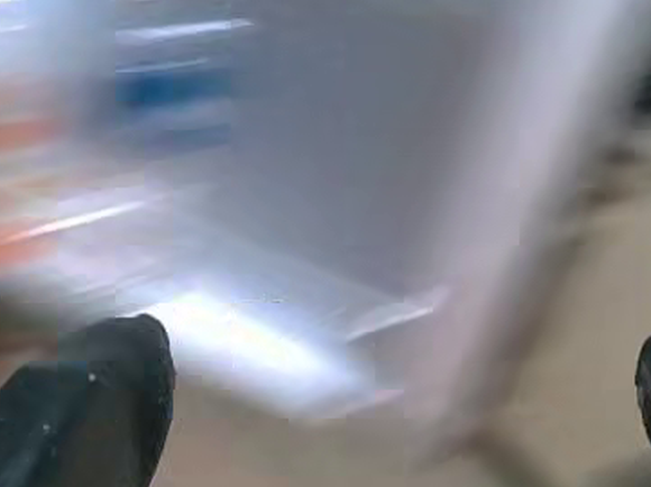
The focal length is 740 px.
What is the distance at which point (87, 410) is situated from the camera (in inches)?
2.83

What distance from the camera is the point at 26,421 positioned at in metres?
0.067

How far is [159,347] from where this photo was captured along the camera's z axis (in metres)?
0.099

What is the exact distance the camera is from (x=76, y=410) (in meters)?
0.071
